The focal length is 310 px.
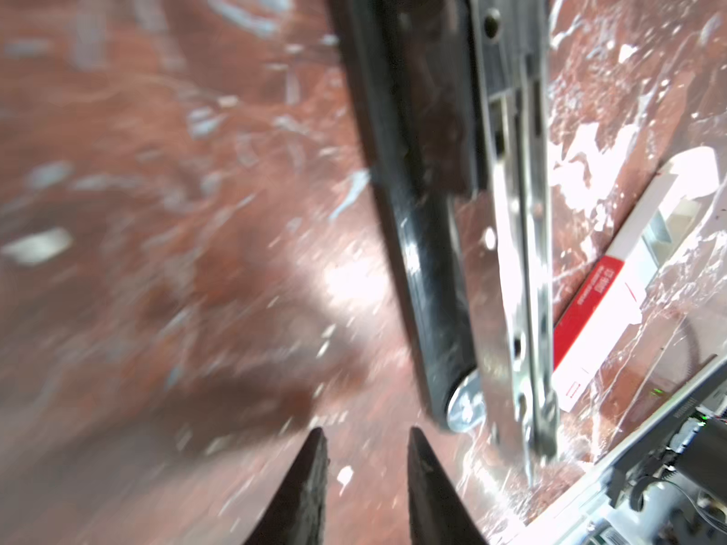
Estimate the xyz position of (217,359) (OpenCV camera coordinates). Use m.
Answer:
(-0.038, 0.021, 0.080)

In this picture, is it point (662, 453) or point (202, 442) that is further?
point (662, 453)

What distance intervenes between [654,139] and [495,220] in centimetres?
12.4

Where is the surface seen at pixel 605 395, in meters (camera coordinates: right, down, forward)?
(0.169, 0.080, 0.212)

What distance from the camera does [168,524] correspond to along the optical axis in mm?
92

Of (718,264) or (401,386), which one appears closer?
(401,386)

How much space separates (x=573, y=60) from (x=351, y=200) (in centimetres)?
8.4

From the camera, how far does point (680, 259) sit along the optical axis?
0.19 meters

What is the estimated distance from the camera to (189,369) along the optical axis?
7.8 centimetres

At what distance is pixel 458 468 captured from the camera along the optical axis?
0.16 meters

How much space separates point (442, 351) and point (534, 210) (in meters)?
0.06

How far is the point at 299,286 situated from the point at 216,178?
0.03m

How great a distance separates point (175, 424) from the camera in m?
0.08

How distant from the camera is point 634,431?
0.898 feet

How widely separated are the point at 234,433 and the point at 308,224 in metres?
0.06

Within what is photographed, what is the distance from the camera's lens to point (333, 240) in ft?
0.27

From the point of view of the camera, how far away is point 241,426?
0.09 meters

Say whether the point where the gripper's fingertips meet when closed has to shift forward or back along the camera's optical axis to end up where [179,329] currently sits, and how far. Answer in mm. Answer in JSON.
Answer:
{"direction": "back", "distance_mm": 21}

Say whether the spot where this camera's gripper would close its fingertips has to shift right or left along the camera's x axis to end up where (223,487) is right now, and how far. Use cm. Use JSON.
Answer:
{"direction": "left", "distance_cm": 4.3}

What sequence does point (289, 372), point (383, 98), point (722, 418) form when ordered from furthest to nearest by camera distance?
point (722, 418)
point (289, 372)
point (383, 98)

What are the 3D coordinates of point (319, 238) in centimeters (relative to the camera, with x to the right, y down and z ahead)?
(-1.2, -0.8, 8.0)

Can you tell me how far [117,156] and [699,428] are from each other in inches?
18.32

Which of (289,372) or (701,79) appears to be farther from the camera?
(701,79)

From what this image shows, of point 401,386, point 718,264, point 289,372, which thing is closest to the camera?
point 289,372

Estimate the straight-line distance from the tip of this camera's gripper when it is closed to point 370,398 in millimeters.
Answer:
18

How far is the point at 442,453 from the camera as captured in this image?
0.14 meters

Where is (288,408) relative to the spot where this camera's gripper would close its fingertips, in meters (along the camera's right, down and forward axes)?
(-0.023, -0.011, 0.001)
